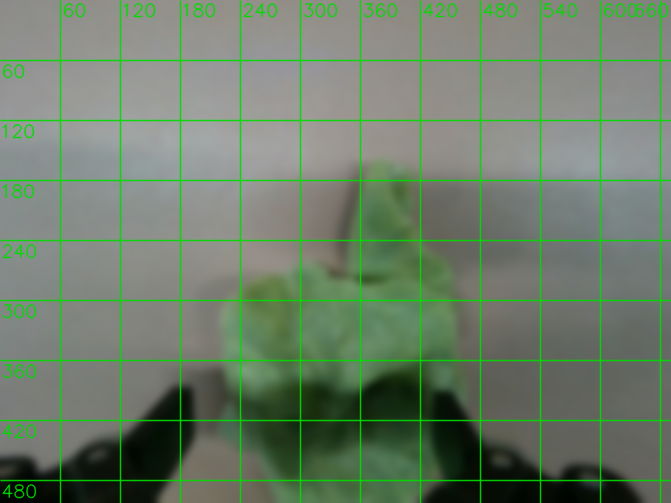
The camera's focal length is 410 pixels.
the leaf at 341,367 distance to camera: 14.0 cm
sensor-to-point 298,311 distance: 14.4 cm
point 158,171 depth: 14.8 cm
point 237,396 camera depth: 14.0 cm
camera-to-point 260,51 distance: 14.0 cm
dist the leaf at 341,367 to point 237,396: 3.7 cm
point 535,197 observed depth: 14.5 cm
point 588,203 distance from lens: 14.5 cm
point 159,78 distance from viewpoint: 14.3 cm
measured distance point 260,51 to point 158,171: 5.6 cm
